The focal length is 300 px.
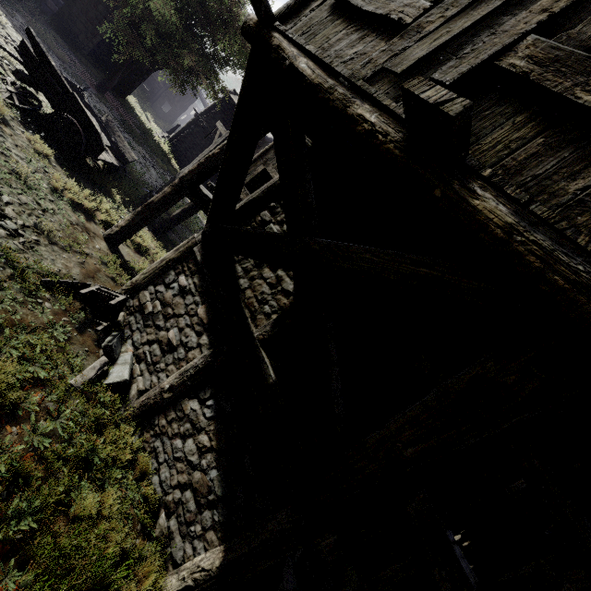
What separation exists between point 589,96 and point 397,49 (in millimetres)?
1558

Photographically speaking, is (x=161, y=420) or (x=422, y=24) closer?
(x=422, y=24)

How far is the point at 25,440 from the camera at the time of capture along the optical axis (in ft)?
10.6

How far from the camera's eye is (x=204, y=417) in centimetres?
445

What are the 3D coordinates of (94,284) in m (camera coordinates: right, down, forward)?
(-3.76, -0.20, 5.53)

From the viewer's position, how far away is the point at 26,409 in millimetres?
3447

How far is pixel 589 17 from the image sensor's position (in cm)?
206

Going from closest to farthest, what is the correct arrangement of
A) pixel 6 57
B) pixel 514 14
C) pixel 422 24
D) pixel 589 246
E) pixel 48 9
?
pixel 589 246 → pixel 514 14 → pixel 422 24 → pixel 6 57 → pixel 48 9

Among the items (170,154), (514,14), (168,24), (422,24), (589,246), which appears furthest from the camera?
(170,154)

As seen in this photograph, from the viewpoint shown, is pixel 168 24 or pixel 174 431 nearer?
pixel 174 431

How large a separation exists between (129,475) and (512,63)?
606 cm

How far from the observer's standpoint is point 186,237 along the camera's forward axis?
14117 mm

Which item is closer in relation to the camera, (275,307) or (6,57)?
(275,307)

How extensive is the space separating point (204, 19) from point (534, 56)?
57.8 feet

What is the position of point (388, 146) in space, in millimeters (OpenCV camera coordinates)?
(683, -1097, 2174)

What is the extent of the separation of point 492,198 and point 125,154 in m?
11.4

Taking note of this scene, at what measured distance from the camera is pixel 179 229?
553 inches

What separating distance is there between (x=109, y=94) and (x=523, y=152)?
969 inches

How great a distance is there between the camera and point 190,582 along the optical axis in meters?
3.64

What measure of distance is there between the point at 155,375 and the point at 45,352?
5.14 ft

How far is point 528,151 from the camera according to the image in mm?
1882

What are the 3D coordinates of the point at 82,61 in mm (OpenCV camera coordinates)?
(-12909, -14197, 17922)

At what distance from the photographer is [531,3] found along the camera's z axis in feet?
7.64
